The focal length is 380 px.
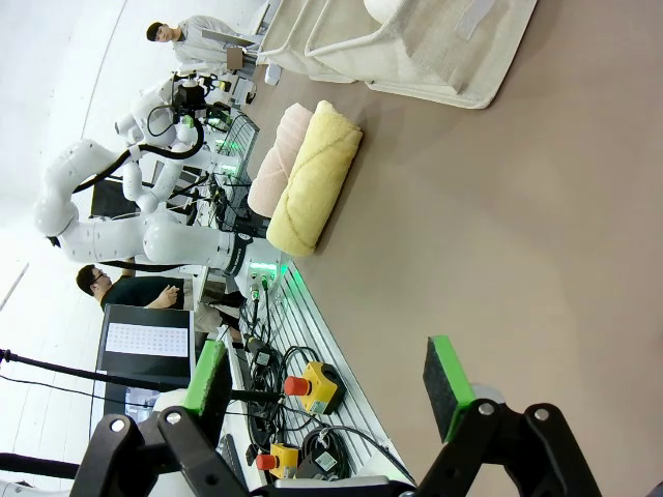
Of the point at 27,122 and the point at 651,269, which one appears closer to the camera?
the point at 651,269

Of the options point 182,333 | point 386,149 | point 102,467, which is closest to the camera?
point 102,467

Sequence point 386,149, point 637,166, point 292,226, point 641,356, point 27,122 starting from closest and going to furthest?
1. point 641,356
2. point 637,166
3. point 386,149
4. point 292,226
5. point 27,122

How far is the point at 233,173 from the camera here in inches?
82.31

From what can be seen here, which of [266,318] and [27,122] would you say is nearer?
[266,318]

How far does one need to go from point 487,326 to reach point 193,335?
49.92 inches

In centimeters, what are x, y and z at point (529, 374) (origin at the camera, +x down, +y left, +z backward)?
(8.4, -14.0, -23.4)

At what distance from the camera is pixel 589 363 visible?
196mm

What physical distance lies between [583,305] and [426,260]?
17.2cm

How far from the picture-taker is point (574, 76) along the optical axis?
0.24 meters

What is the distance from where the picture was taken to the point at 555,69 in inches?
10.06

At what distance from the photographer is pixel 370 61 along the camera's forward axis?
35.1 cm

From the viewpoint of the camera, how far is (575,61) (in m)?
0.24

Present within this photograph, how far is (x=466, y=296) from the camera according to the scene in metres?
0.31

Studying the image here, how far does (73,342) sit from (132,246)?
235.8 centimetres

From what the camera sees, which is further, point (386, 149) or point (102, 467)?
point (386, 149)

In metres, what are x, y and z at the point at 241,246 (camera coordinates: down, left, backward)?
(-0.026, 0.258, -1.054)

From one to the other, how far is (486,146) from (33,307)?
3.60 meters

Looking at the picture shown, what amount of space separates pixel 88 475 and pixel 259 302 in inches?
41.97

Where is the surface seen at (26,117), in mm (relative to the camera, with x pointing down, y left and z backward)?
(-1766, 3899, -3431)

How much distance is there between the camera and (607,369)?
183 millimetres

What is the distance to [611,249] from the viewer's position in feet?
0.65

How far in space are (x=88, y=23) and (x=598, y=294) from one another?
5.22m
